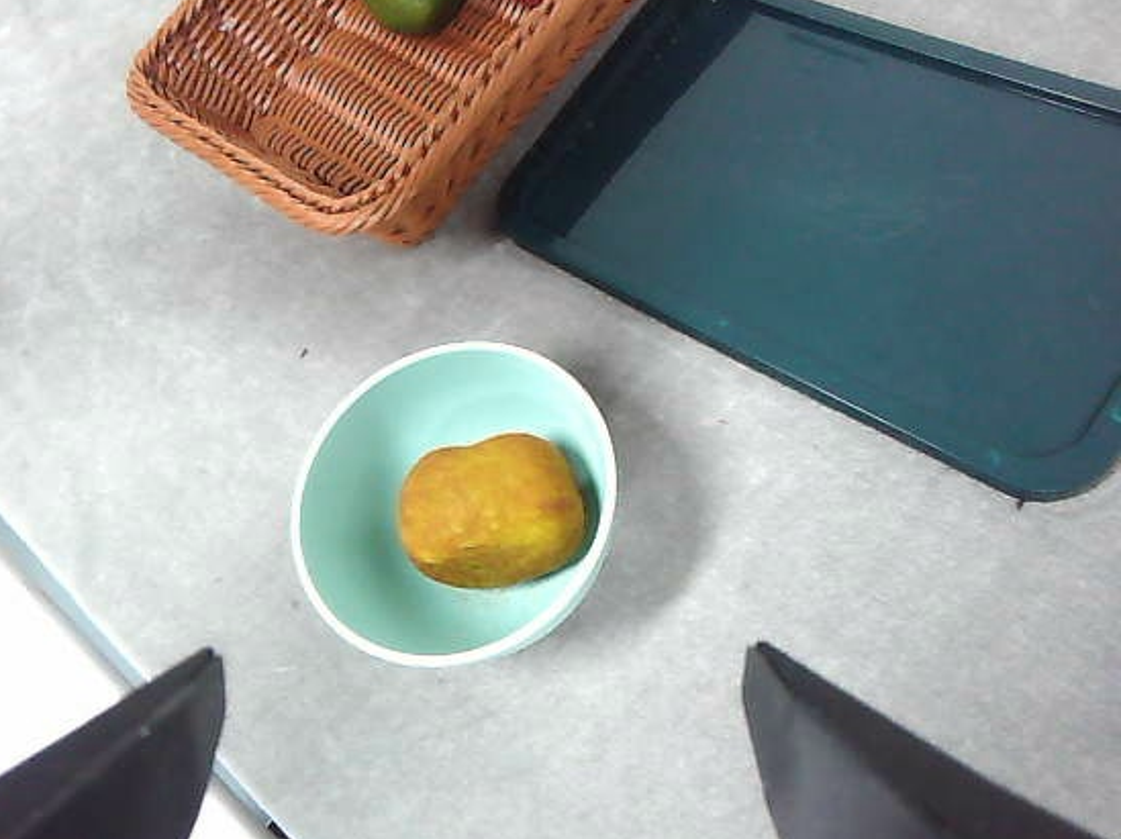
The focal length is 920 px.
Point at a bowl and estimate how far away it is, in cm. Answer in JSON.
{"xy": [350, 582], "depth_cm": 32.8}
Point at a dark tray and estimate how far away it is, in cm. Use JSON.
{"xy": [836, 235], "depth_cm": 36.8}
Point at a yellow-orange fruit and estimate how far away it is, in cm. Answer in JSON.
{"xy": [489, 511], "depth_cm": 32.1}
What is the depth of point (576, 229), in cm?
40.8
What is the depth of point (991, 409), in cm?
32.5
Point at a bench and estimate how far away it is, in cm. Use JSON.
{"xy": [123, 335], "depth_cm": 47.4}
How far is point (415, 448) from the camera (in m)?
0.366
